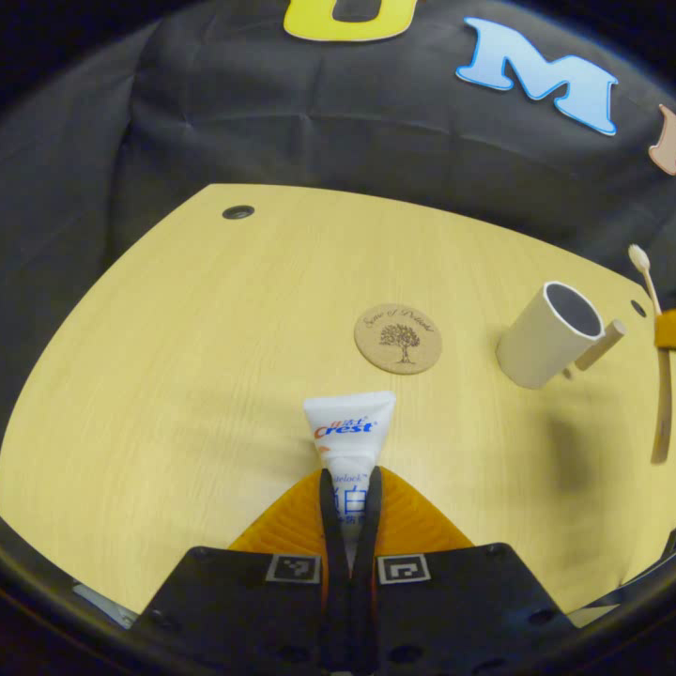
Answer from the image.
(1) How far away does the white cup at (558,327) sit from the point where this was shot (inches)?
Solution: Somewhere near 9.8 inches.
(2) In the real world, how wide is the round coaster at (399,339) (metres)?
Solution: Maybe 0.107 metres.
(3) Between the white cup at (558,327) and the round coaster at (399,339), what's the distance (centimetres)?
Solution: I'd say 18.0 centimetres.
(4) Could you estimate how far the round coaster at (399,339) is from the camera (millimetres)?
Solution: That's 346 millimetres.
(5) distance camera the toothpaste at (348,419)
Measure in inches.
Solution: That's 5.9 inches.
